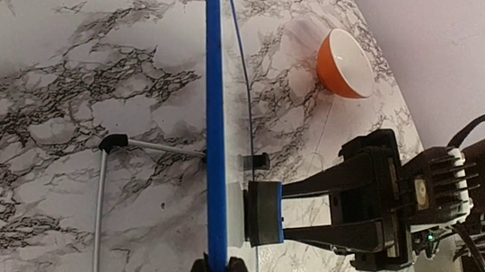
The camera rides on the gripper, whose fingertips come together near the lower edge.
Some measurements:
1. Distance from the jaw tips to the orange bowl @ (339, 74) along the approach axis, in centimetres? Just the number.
31.8
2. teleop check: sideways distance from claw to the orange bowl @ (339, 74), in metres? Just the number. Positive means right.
+0.168
